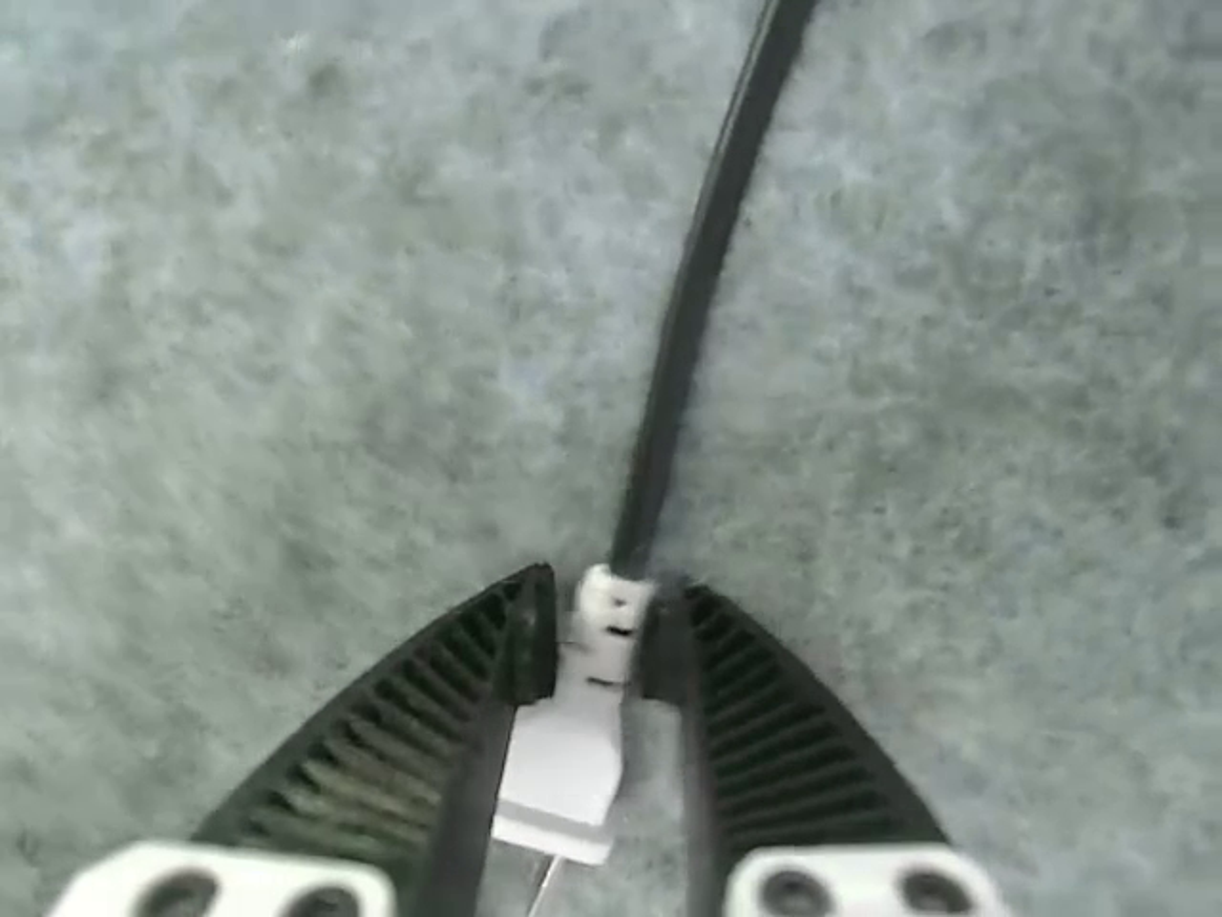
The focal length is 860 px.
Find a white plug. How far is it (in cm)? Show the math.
Position in the image: (562, 774)
Edge pixels: (549, 853), (601, 566)
Size in the image = √((601 - 549)² + (853 - 566)²) = 292 px
Actual size ≈ 4.1 cm
Distance from the camera = focal length · actual size / size in the image = 860 · 4.1 / 292 = 12.1 cm
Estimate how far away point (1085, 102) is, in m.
0.105
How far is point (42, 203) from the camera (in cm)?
11.8
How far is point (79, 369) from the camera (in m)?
0.122
